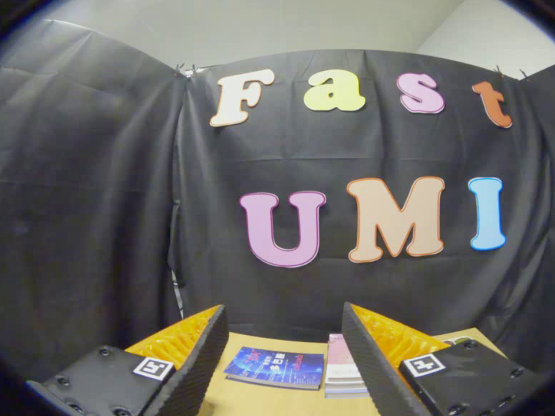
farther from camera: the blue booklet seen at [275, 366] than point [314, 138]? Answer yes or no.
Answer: No
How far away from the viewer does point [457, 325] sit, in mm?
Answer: 573 millimeters
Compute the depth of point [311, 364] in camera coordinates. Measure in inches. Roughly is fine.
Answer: 19 inches
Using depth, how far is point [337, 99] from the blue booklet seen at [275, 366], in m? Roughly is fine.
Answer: 1.04 meters
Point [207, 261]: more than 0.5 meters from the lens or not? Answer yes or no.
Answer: Yes
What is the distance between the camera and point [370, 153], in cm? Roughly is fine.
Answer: 75 centimeters
